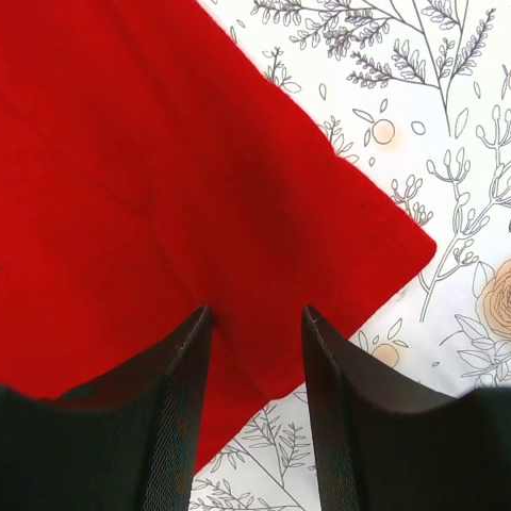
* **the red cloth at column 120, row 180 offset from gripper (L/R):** 4.9 centimetres left.
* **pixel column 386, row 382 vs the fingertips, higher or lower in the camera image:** Lower.
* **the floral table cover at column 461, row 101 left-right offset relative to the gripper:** 7.8 centimetres right.
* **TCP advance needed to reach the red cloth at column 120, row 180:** 3.9 centimetres.
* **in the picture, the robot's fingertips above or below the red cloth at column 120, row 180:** Below.
